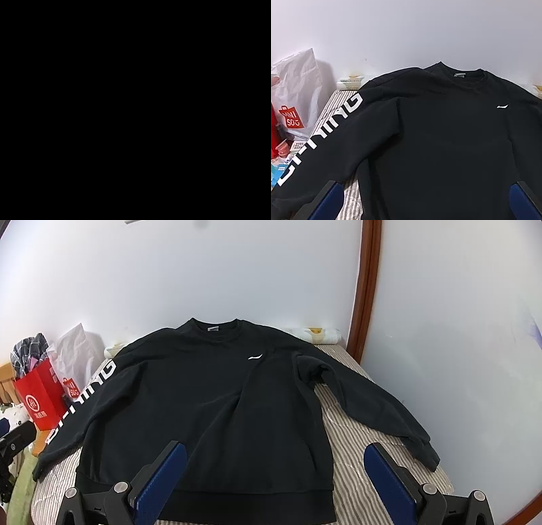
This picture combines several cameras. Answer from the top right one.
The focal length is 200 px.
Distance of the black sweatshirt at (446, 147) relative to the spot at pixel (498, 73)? 44.5 centimeters
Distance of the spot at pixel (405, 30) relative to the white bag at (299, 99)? 43.0 centimeters
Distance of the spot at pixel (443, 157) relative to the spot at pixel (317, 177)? 27.3 centimeters
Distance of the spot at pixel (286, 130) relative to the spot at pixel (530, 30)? 101.9 centimeters
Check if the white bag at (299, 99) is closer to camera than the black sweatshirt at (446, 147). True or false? False
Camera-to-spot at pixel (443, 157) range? 41.9 centimeters
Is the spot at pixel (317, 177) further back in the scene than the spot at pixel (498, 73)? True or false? False
